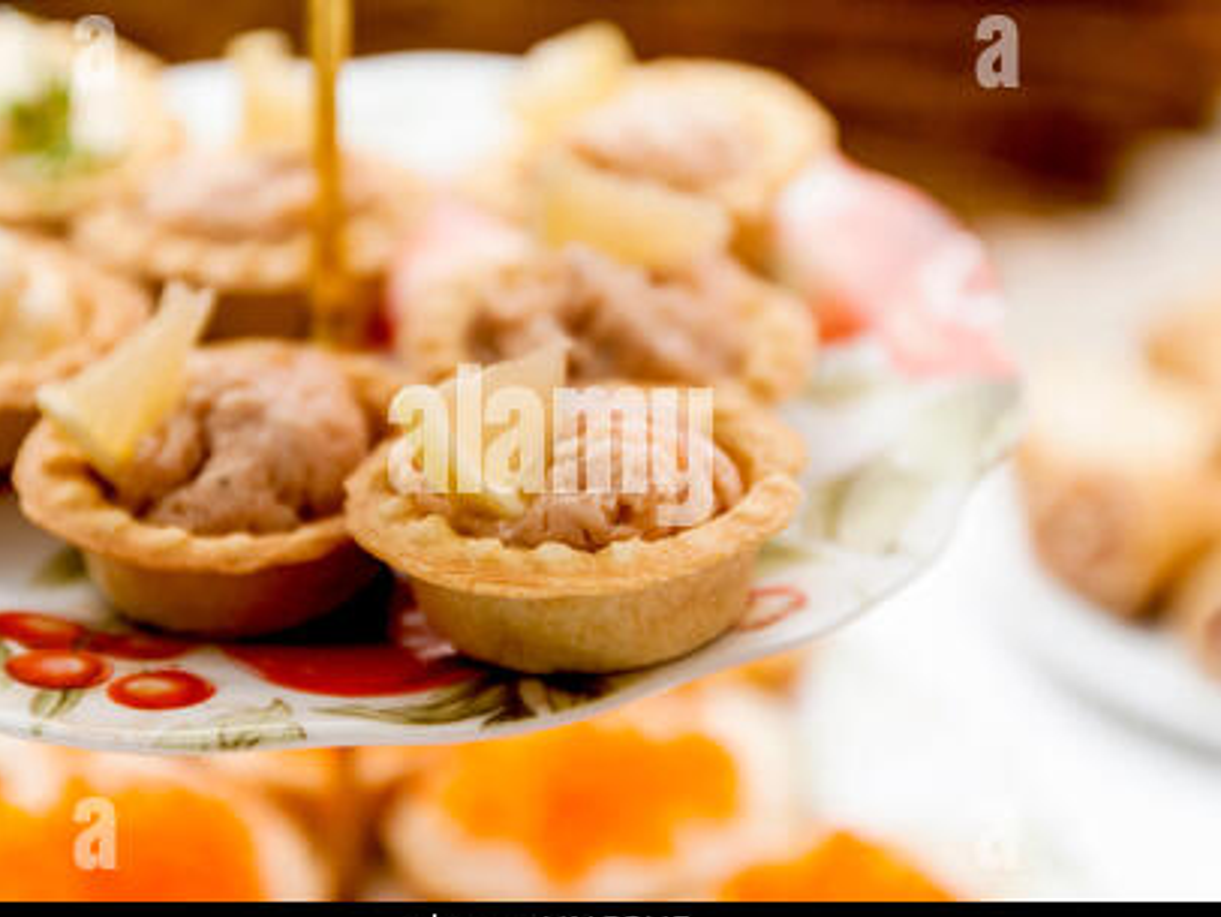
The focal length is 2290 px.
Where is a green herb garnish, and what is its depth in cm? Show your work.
Position in the image: (46, 124)
Opposite edges: (46, 85), (49, 166)
Size in pixels = sqrt((49 - 46)^2 + (166 - 85)^2) = 81 px
Real size: about 1.2 cm
Distance from the camera = focal length * real size / size in pixels = 2290 * 1.2 / 81 = 33.9 cm
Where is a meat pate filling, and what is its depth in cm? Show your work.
Position in the image: (605, 482)
Opposite edges: (422, 509), (732, 461)
Size in pixels = sqrt((732 - 422)^2 + (509 - 461)^2) = 314 px
Real size: about 3.4 cm
Distance from the camera = focal length * real size / size in pixels = 2290 * 3.4 / 314 = 24.8 cm
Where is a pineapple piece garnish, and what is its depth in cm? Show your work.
Position in the image: (130, 383)
Opposite edges: (76, 446), (209, 293)
Size in pixels = sqrt((209 - 76)^2 + (446 - 293)^2) = 203 px
Real size: about 2.3 cm
Distance from the camera = focal length * real size / size in pixels = 2290 * 2.3 / 203 = 25.9 cm
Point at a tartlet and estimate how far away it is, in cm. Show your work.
Position in the image: (581, 578)
Opposite edges: (365, 548), (786, 524)
Size in pixels = sqrt((786 - 365)^2 + (548 - 524)^2) = 422 px
Real size: about 4.6 cm
Distance from the camera = focal length * real size / size in pixels = 2290 * 4.6 / 422 = 25.0 cm
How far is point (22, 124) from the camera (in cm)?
34.8
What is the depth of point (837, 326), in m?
0.334
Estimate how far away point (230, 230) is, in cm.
32.9
